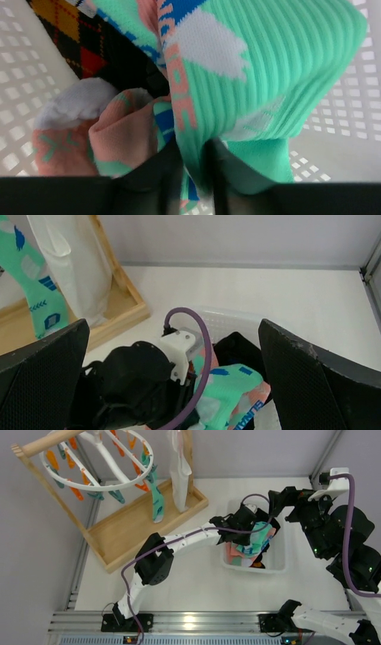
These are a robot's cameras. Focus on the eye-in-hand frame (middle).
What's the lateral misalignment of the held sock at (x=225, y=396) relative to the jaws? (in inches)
Best guess: 3.0 inches right.
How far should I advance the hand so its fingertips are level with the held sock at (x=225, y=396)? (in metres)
Estimated 0.066 metres.
